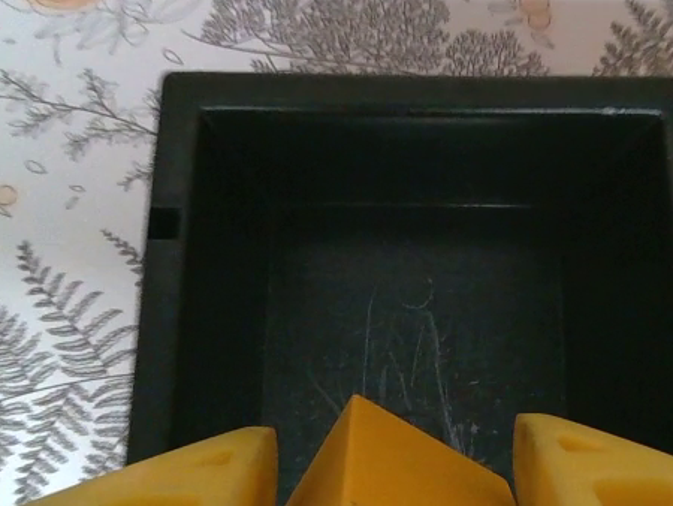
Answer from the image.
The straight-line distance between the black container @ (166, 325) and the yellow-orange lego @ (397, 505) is 6 centimetres.
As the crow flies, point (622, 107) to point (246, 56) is 14 centimetres.
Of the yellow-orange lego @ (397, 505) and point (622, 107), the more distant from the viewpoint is point (622, 107).
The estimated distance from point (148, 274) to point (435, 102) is 7 centimetres.
